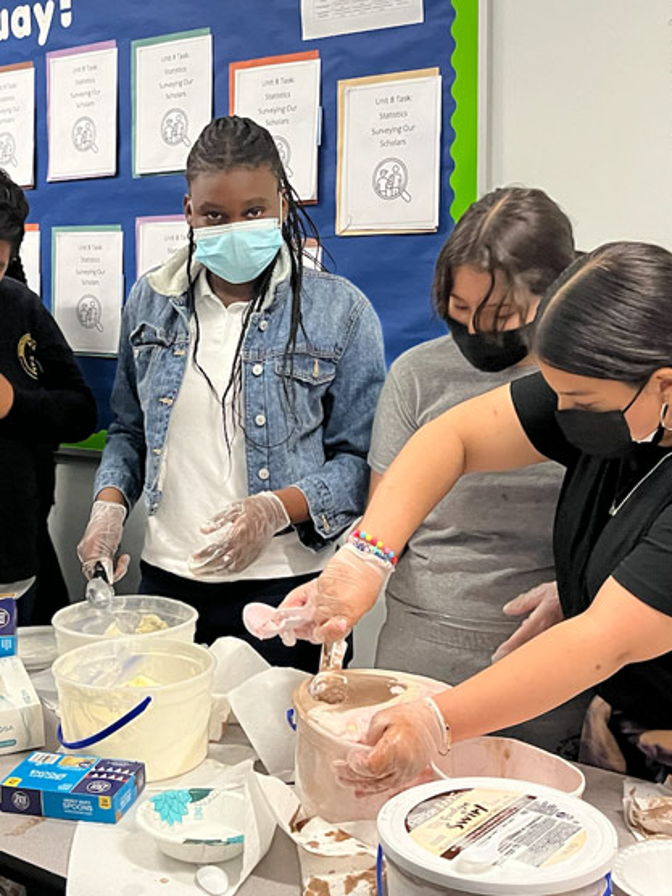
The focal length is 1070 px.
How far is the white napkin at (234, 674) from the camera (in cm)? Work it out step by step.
Edges: (261, 656), (209, 739)
Physical size: about 15.0 cm
Apparent size = sqrt((261 - 209)^2 + (739 - 656)^2) = 98 px
Depth = focal length * physical size / apparent size = 1070 * 15.0 / 98 = 163.8 cm
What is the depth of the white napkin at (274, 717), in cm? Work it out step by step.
Edges: (282, 667), (282, 780)
Physical size: about 15.5 cm
Apparent size = 780 - 667 = 113 px
Depth = focal length * physical size / apparent size = 1070 * 15.5 / 113 = 146.8 cm
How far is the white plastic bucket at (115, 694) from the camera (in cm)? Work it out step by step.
Edges: (57, 710), (213, 710)
Physical size: about 20.6 cm
Apparent size = 213 - 57 = 156 px
Depth = focal length * physical size / apparent size = 1070 * 20.6 / 156 = 141.3 cm
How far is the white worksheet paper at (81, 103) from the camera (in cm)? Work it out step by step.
Edges: (81, 46), (82, 179)
Physical size: about 34.2 cm
Apparent size = sqrt((82 - 81)^2 + (179 - 46)^2) = 133 px
Depth = focal length * physical size / apparent size = 1070 * 34.2 / 133 = 275.1 cm
